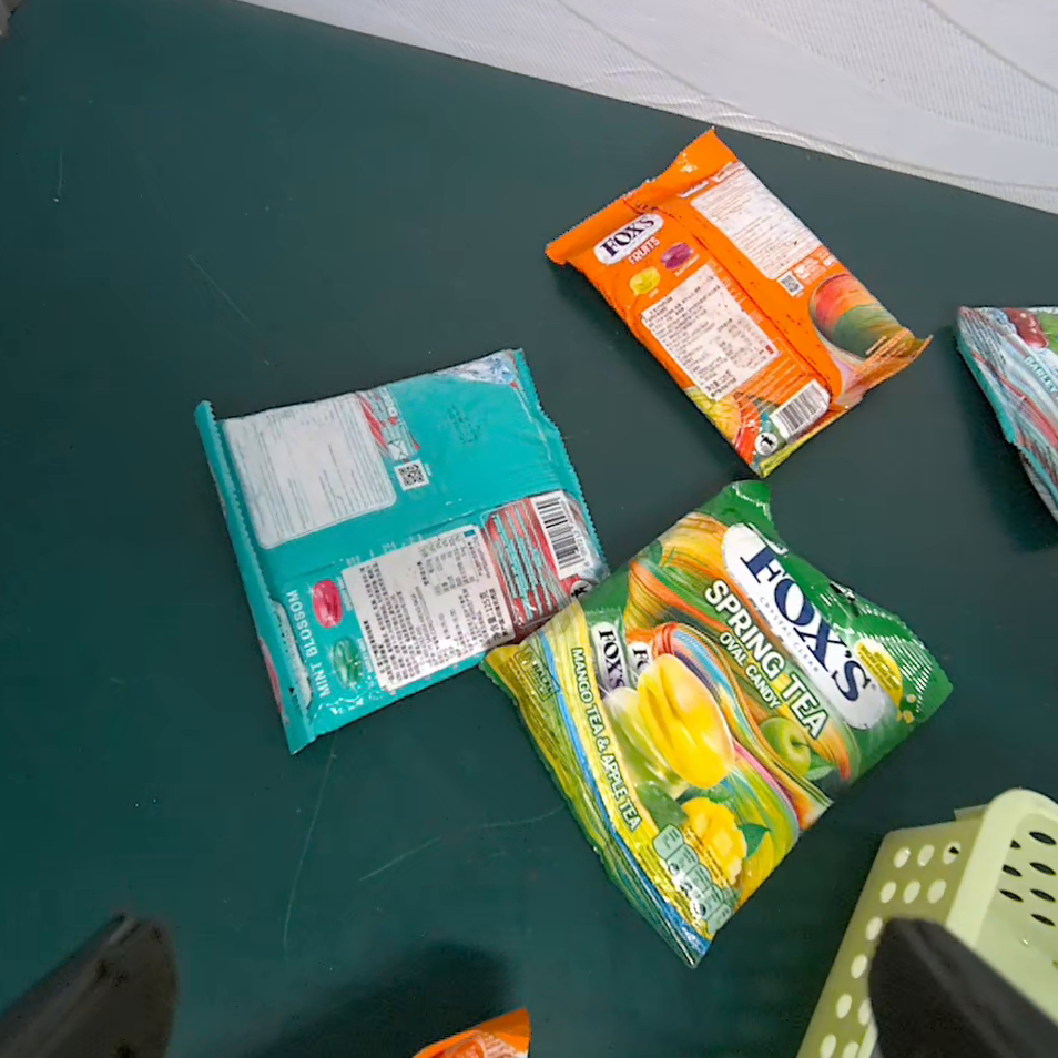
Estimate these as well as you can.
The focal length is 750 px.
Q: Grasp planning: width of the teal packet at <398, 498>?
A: The width of the teal packet at <398, 498> is 14.9 cm.
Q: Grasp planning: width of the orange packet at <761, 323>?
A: The width of the orange packet at <761, 323> is 16.2 cm.
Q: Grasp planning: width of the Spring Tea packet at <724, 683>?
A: The width of the Spring Tea packet at <724, 683> is 15.2 cm.
